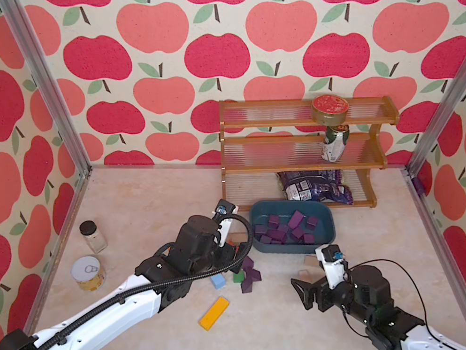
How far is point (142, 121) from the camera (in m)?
1.130
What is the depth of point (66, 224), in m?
1.137
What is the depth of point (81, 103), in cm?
107.2
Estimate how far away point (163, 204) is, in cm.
112.9
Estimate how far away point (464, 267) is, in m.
0.997
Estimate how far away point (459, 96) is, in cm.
101.0
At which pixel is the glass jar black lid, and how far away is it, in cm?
(89, 229), 94.4 cm
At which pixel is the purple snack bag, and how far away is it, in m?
(297, 185), 1.086 m
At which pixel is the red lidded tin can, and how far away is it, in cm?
(332, 110), 90.5 cm
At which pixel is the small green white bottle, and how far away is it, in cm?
(335, 139), 96.0 cm
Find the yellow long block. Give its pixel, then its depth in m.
(218, 307), 0.903 m
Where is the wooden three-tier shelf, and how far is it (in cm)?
(272, 151), 121.1 cm
